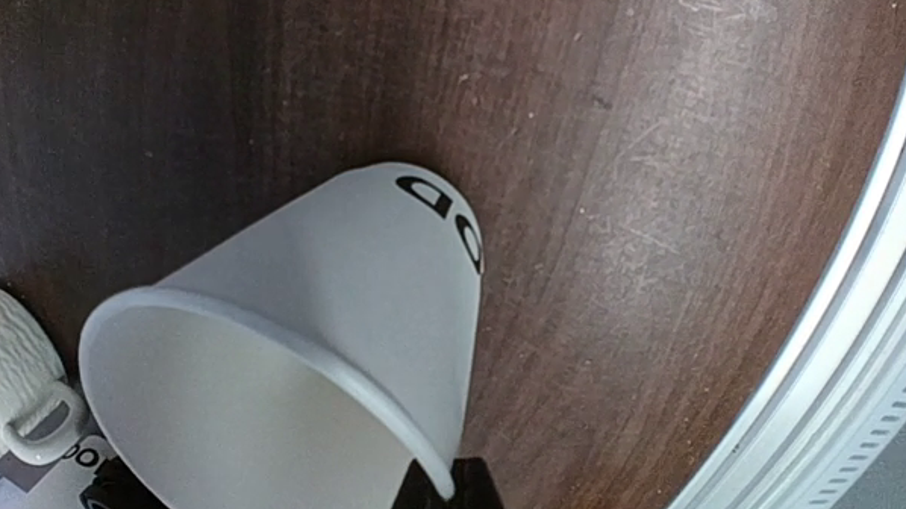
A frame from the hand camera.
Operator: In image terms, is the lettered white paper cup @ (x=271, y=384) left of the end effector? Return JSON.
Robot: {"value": true}
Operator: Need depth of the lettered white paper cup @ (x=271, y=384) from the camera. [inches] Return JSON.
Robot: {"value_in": 5.5}
